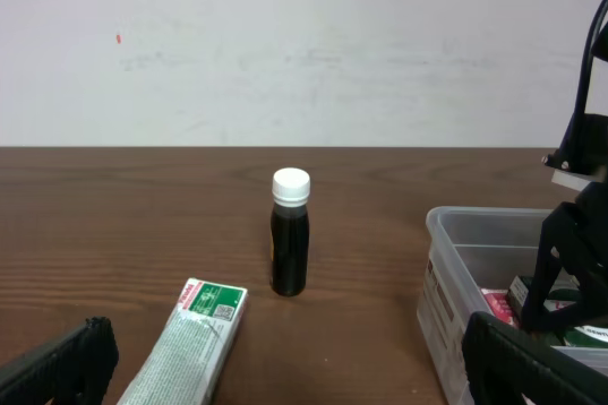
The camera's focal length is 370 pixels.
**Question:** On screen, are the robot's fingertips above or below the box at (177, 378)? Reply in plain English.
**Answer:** The robot's fingertips appear above the box at (177, 378) in the picture.

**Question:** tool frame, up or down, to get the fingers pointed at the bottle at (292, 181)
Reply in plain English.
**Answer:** In the tool frame, the vertical direction toward the bottle at (292, 181) is down.

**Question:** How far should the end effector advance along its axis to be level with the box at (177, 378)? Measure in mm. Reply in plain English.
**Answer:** Counting only the direction the gripper points, the box at (177, 378) is ahead of the jaw tips by 88 millimeters.

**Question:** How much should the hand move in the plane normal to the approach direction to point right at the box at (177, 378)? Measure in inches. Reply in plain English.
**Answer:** Aligning the claw with the box at (177, 378) in the gripper's own frame takes 2.6 inches left and 5.0 inches down.

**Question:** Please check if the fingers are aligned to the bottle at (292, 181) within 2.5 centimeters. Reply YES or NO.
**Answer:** NO

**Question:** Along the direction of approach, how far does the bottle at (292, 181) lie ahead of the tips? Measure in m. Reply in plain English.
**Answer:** Counting only the direction the gripper points, the bottle at (292, 181) is ahead of the jaw tips by 0.194 meters.

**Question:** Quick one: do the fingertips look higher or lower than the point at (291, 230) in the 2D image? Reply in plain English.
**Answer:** In the 2D image, the fingertips appear lower than the point at (291, 230).

